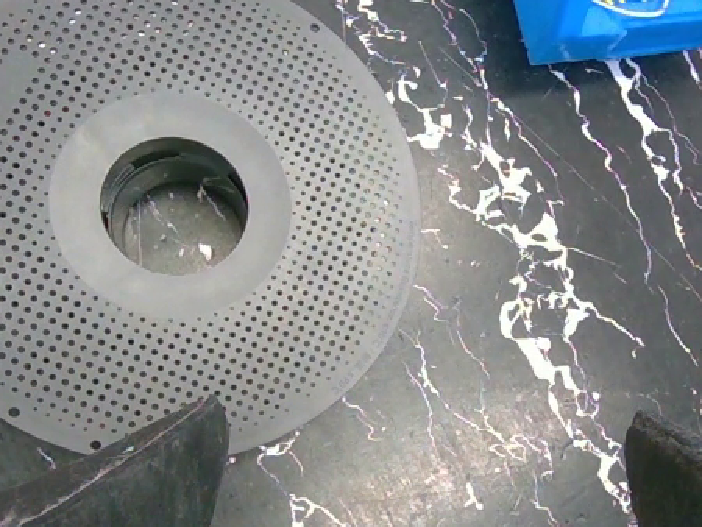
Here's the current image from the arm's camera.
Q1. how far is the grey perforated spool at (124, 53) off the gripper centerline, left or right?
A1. Left: 11.6 centimetres.

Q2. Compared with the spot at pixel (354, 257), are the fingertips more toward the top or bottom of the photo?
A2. Bottom.

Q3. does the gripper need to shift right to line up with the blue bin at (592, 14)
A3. Yes.

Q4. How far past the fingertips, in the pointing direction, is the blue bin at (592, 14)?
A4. 25.3 centimetres.

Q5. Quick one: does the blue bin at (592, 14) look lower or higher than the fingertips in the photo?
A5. Higher.

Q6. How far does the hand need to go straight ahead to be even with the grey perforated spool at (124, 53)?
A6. 16.7 centimetres.

